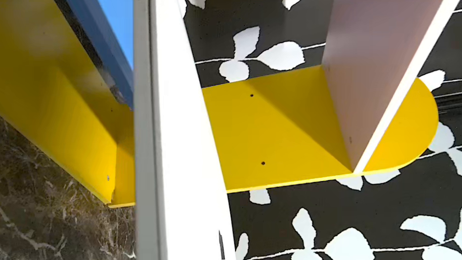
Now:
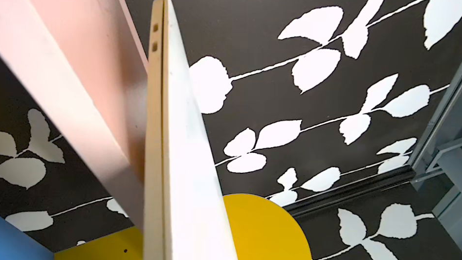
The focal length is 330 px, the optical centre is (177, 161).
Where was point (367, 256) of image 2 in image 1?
[451, 163]
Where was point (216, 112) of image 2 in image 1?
out of view
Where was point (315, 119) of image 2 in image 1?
hidden
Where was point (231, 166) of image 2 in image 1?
hidden
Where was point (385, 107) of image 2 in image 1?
out of view
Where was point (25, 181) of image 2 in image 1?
hidden
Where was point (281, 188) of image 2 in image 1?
hidden
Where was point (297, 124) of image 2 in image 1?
hidden
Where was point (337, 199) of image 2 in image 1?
hidden
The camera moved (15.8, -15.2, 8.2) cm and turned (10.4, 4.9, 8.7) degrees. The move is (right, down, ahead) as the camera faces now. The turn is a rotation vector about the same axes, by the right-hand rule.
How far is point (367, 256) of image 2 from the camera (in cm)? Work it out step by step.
Same point in image 1: (451, 163)
Lens distortion: small, but non-square pixels can throw off triangulation
Depth by eye ≈ 78.1 cm
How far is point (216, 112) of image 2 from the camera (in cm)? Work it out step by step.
Same point in image 1: out of view, so can't triangulate
Depth by eye ≈ 55.2 cm
